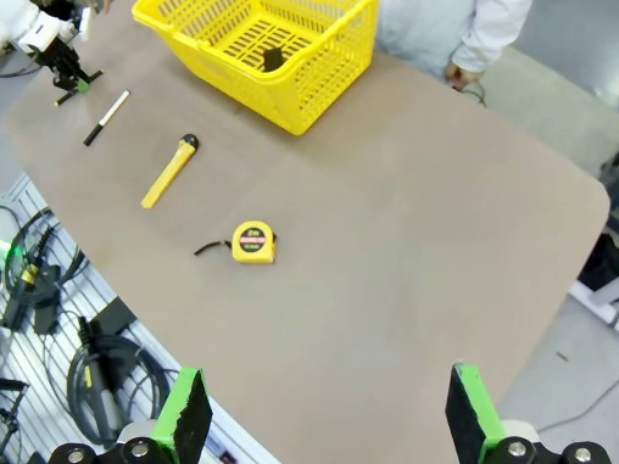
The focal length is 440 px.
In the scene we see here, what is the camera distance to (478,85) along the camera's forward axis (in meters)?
1.762

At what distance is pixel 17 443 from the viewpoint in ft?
2.400

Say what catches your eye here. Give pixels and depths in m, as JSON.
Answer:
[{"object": "basket", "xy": [324, 76], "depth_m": 0.606}]

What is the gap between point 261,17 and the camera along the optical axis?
0.800 meters

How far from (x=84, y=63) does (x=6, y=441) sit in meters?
0.849

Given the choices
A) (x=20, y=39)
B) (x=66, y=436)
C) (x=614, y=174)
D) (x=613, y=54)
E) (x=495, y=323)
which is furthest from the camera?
(x=613, y=54)

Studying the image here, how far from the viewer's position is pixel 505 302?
0.541 metres

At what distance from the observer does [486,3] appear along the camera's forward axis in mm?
694

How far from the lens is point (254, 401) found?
21.81 inches

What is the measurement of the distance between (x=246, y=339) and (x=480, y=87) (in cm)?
163.3

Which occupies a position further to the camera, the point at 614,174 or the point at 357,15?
the point at 614,174

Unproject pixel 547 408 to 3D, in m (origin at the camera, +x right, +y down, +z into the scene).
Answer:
(0.794, 0.590, 1.249)

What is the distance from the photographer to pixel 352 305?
0.577 m

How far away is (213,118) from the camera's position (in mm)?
737

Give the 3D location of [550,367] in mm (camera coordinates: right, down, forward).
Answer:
(814, 457, 1299)

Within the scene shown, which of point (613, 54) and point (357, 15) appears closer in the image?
point (357, 15)

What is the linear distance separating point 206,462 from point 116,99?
2.309 feet

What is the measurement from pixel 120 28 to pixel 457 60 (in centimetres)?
77.0
